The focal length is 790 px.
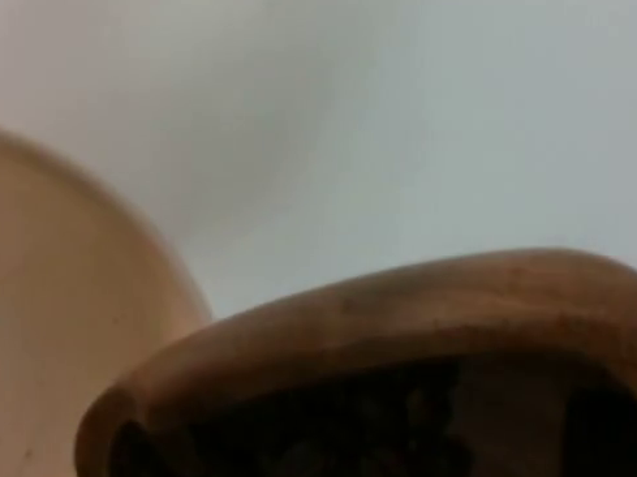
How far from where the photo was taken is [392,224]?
386mm

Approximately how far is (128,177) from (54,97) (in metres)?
0.043

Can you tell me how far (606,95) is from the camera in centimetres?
44.6

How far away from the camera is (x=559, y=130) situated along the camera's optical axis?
1.415ft

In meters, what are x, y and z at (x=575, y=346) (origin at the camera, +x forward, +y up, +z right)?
(0.097, -0.013, 0.032)

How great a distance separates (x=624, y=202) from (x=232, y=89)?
23.5 cm

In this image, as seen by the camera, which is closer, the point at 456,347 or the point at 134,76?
the point at 456,347

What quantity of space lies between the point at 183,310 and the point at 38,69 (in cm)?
11.3

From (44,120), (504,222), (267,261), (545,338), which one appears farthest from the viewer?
(504,222)

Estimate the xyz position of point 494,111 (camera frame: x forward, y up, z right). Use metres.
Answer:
(0.415, 0.067, 0.093)

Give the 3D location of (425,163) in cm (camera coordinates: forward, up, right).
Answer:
(39.6, 3.8, 5.4)

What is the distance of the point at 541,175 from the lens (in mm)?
424

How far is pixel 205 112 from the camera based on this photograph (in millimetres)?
352

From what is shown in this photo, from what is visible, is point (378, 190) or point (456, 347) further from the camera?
point (378, 190)

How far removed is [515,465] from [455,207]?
29.4 centimetres

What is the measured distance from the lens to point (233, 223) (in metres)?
0.354

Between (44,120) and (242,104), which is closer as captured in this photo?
(44,120)

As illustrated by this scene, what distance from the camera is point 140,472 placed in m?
0.120

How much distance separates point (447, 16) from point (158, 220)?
0.604 ft

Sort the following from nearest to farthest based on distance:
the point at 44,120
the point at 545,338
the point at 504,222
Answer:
the point at 545,338 < the point at 44,120 < the point at 504,222

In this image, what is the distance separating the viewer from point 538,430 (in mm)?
109

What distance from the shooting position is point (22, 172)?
0.317 meters

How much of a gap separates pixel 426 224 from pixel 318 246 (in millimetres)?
60
